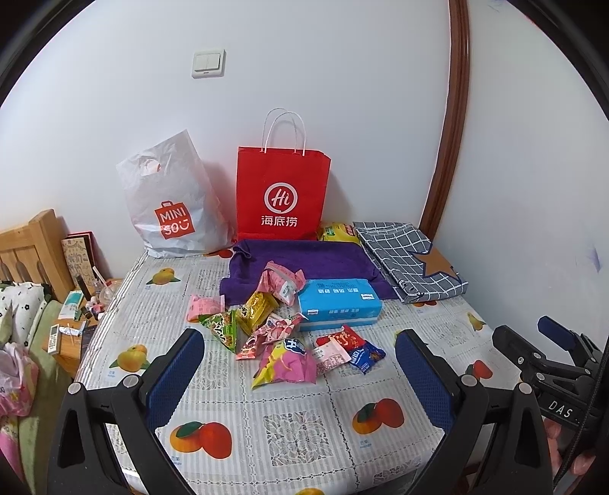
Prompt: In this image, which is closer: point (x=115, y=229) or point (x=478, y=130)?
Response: Point (x=478, y=130)

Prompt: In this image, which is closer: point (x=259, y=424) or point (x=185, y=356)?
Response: Point (x=185, y=356)

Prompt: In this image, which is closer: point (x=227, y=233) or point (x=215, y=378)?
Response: Point (x=215, y=378)

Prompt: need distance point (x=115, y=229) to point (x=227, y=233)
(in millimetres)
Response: 437 millimeters

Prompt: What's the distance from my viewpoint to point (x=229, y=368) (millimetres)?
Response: 323 millimeters

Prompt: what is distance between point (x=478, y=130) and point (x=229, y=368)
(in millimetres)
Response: 938 millimeters

